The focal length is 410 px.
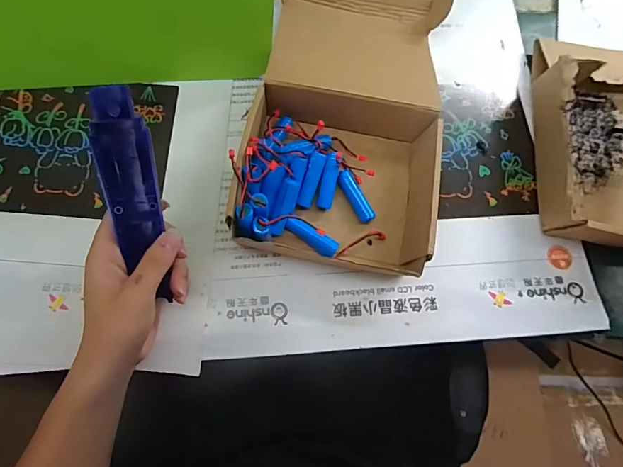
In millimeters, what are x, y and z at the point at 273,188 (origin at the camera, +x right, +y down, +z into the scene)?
(-34, -40, 356)

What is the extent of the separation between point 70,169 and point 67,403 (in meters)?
0.201

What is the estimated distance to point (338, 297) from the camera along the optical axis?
1.217ft

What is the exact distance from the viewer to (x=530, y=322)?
391 mm

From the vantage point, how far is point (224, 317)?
35.3cm

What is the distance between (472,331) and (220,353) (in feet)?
0.715

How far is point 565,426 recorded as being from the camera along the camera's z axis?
777mm

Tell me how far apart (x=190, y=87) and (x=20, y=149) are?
0.170 metres

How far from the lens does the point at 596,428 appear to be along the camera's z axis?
80.2cm

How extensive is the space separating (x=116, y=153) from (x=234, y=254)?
140 millimetres

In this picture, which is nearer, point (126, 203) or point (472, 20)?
point (126, 203)

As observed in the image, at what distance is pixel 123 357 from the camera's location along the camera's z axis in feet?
0.944

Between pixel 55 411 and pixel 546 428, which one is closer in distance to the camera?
pixel 55 411

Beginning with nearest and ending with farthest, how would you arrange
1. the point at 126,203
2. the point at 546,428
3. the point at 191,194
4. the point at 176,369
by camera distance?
the point at 126,203 → the point at 176,369 → the point at 191,194 → the point at 546,428

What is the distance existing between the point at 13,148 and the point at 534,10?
567mm

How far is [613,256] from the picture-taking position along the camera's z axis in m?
0.463

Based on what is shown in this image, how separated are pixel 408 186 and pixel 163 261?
0.784 ft

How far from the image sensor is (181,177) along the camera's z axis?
37.5 centimetres

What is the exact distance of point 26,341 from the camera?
1.072 ft

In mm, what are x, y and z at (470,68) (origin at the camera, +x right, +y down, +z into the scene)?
(168, -177, 445)

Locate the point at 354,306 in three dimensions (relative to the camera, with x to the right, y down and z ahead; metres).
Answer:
(0.035, 0.063, 0.372)

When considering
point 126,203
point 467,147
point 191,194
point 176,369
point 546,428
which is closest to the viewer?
point 126,203

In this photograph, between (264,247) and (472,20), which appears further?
(472,20)
